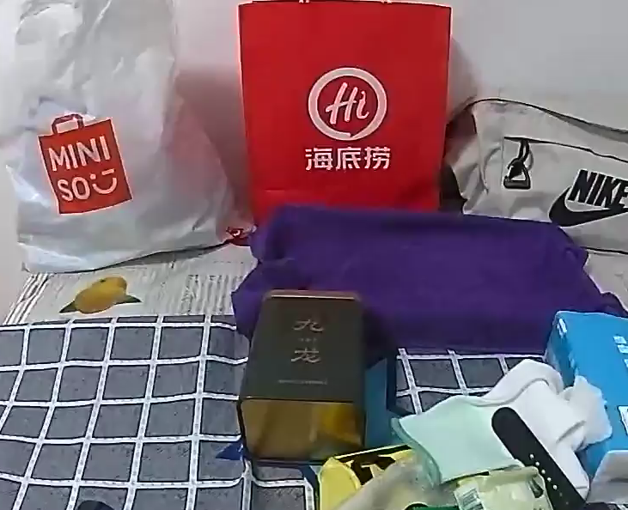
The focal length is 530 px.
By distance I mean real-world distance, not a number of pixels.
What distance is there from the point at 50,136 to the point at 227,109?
0.27m

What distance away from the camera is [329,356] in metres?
0.34

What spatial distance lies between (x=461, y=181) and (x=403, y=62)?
17.6cm

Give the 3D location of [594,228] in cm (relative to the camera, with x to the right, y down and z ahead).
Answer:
(34.7, -4.5, 59.4)

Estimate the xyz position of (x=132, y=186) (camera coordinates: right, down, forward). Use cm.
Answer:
(-18.0, -7.3, 50.5)

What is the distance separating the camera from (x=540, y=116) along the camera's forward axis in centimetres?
59.1

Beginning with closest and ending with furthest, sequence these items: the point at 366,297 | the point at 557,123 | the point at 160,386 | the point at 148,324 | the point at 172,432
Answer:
1. the point at 172,432
2. the point at 160,386
3. the point at 148,324
4. the point at 366,297
5. the point at 557,123

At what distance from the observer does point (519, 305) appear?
488mm

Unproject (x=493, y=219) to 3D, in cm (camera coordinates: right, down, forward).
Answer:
(20.8, -4.7, 59.5)

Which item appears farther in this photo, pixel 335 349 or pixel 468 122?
pixel 468 122

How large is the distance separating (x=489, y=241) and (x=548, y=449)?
336mm

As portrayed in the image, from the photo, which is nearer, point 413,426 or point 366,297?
point 413,426

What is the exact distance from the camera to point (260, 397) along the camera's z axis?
309mm

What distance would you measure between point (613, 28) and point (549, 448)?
0.67 m

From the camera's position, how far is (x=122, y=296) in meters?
0.52

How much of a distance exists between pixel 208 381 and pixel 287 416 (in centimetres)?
10.6

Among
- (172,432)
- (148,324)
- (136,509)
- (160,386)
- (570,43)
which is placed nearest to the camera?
(136,509)

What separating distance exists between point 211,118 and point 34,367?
0.40 metres

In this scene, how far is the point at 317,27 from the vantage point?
1.730ft

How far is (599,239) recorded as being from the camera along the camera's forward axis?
0.60m

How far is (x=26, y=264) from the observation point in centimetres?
57.2

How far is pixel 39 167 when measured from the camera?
492 mm

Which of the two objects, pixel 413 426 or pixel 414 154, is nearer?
pixel 413 426
